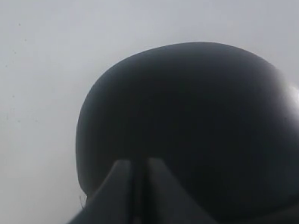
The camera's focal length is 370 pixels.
camera depth of the point at (116, 197) (inches) = 3.5
distance from camera to the point at (7, 11) (inches) = 22.4
viewer distance to the point at (30, 56) (inches) = 23.6
range to the point at (77, 86) (inches) = 25.7
estimated 3D distance, the point at (7, 11) to the point at (54, 60) (inches) = 4.1
